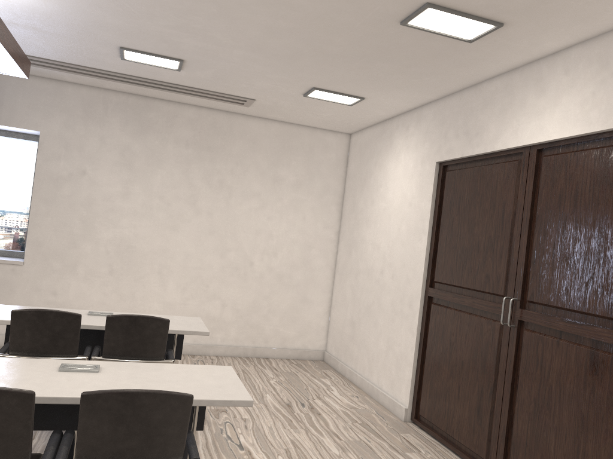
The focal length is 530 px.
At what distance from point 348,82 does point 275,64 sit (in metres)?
0.69

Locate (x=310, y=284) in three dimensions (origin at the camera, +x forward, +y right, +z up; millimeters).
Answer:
(6722, 49, -691)

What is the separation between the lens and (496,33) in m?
3.31

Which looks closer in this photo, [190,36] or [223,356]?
[190,36]

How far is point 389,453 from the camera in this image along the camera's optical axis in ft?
13.0

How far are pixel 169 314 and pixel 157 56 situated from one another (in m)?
3.01

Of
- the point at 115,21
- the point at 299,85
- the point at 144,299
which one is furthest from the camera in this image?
the point at 144,299

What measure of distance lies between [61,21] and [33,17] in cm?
21

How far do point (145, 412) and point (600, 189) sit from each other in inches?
108

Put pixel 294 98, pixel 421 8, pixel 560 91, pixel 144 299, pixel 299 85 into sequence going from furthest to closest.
pixel 144 299, pixel 294 98, pixel 299 85, pixel 560 91, pixel 421 8

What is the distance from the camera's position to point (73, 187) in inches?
231

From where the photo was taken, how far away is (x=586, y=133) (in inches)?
125

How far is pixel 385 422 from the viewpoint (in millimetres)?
4651

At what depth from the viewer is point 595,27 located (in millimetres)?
3067

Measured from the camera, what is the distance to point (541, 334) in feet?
11.2

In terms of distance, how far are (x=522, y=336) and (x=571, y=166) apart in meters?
1.16

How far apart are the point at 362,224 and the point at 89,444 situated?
15.1ft

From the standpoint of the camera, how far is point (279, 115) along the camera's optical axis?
6.27m

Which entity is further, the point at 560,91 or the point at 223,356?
the point at 223,356

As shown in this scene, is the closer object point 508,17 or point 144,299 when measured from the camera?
point 508,17

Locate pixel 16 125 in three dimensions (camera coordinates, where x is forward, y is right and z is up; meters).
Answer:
(5.68, -3.10, 1.12)

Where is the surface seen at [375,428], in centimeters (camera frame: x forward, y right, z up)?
(447, 58, -167)

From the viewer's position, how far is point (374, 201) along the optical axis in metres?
5.92
